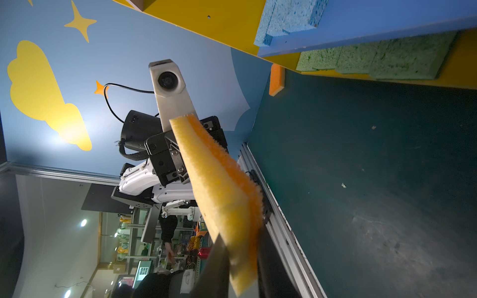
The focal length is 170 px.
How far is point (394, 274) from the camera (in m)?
0.20
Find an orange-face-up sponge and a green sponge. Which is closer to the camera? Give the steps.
Orange-face-up sponge: pixel (277, 72), depth ≈ 57.9 cm
Green sponge: pixel (356, 55), depth ≈ 27.3 cm
Comparison: 27.3 < 57.9
Closer: green sponge
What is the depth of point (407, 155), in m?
0.21
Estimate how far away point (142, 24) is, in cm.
60.9
